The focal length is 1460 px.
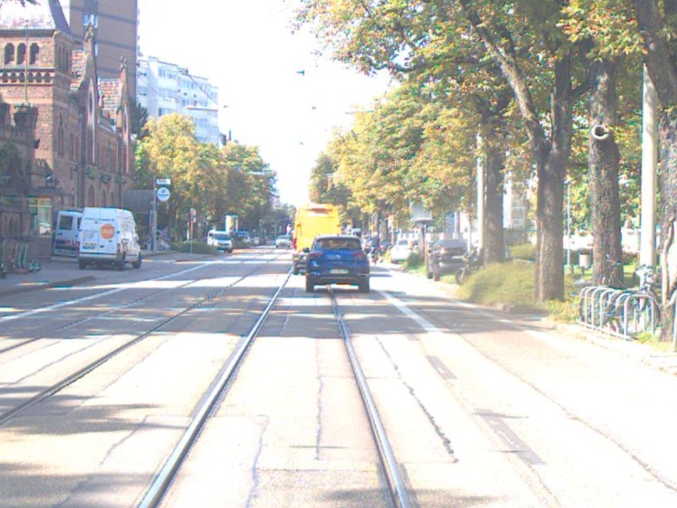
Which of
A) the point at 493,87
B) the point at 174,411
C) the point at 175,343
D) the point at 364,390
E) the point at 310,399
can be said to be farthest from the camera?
the point at 493,87

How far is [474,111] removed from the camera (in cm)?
4671

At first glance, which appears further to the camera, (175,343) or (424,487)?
(175,343)

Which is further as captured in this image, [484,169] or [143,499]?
[484,169]

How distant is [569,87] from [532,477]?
2481cm

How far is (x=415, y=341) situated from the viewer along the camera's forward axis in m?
21.3

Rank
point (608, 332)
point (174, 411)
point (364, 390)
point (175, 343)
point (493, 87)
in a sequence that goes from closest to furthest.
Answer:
point (174, 411)
point (364, 390)
point (175, 343)
point (608, 332)
point (493, 87)

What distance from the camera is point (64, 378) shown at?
1533 cm

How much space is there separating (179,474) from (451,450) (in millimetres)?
1995

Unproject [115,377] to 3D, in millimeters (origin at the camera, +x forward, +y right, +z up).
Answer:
(15314, -2338, -1236)

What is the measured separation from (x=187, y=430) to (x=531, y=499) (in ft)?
11.9

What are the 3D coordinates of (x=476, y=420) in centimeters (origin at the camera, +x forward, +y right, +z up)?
(1213, 115, -132)

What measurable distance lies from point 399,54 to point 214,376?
95.6 ft

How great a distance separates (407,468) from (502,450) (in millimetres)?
1072

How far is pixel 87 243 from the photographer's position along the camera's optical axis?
63439 millimetres

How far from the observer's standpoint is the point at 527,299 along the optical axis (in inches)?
1332

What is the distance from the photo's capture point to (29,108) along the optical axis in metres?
77.9

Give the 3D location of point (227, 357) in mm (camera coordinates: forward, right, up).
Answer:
(18186, -1382, -1222)

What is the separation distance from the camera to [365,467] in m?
9.55

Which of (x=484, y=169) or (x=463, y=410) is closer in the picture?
(x=463, y=410)

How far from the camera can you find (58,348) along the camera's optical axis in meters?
19.0

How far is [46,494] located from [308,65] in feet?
114

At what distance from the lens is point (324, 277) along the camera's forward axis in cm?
3948
